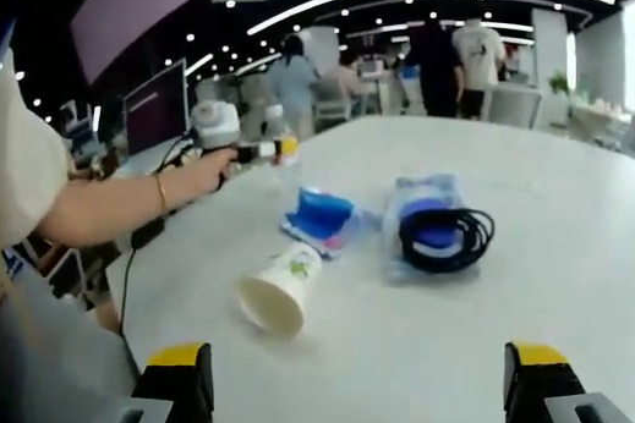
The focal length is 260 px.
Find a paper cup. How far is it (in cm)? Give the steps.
Position in the image: (273, 294)
Edges: (248, 276), (307, 294)
Size in the image = √((307 - 248)² + (294 - 276)²) = 62 px
Physical size ≈ 5.3 cm
Distance from the camera = focal length · physical size / size in the image = 260 · 5.3 / 62 = 22.2 cm
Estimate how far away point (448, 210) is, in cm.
31.8
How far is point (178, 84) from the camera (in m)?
0.488
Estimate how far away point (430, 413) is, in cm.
15.4
